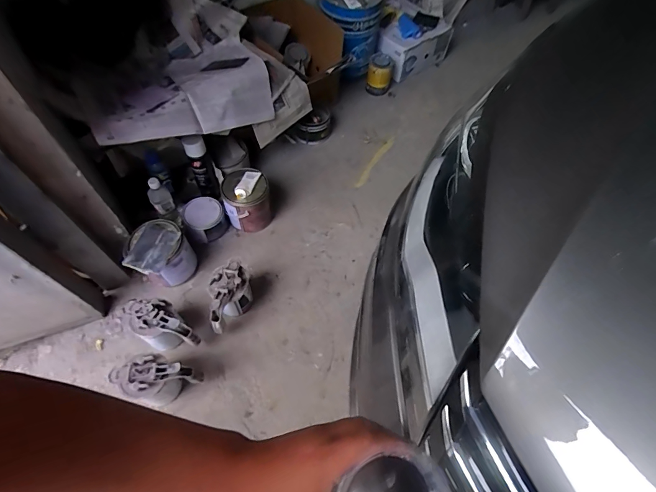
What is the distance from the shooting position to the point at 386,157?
1531 mm

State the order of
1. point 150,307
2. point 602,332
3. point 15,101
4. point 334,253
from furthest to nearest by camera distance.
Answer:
point 602,332, point 334,253, point 150,307, point 15,101

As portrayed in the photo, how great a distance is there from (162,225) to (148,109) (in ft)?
1.098

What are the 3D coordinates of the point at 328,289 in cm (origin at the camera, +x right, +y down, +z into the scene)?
(0.3, 14.4, 120.5)

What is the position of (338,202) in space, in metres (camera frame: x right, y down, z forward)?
(0.040, -0.169, 1.413)

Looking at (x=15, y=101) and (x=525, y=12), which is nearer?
(x=15, y=101)

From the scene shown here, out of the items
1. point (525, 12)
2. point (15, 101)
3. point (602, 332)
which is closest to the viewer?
point (15, 101)

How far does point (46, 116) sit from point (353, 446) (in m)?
1.089

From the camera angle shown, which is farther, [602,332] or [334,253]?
[602,332]

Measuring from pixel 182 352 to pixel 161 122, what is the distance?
66.3cm

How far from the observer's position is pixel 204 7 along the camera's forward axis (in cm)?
117.2

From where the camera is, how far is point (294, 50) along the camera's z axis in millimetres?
1595

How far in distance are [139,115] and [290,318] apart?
28.94 inches

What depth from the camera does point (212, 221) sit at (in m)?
1.219

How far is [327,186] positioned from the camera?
1471 millimetres

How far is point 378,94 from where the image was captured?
1.797 m

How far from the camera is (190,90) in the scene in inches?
43.13

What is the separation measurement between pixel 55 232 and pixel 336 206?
2.886ft

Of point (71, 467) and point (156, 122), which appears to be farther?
point (156, 122)

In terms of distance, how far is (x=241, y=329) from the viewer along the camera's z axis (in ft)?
3.680

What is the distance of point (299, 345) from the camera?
111.0 cm

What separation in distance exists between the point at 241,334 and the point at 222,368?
11.4 centimetres

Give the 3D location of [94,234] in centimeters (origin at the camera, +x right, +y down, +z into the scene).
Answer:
(-67.8, -3.3, 104.5)
